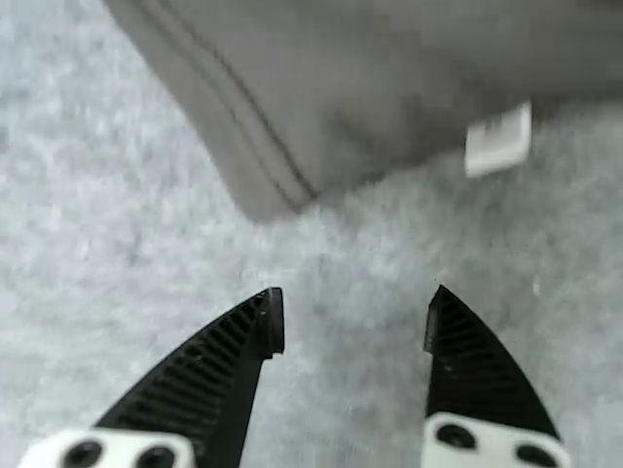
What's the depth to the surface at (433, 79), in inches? 4.7
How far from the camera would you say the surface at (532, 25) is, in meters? 0.112
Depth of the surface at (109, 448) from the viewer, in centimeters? 7.1
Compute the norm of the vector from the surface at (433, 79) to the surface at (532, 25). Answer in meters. 0.026
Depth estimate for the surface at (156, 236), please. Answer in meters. 0.151
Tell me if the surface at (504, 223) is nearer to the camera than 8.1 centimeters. no
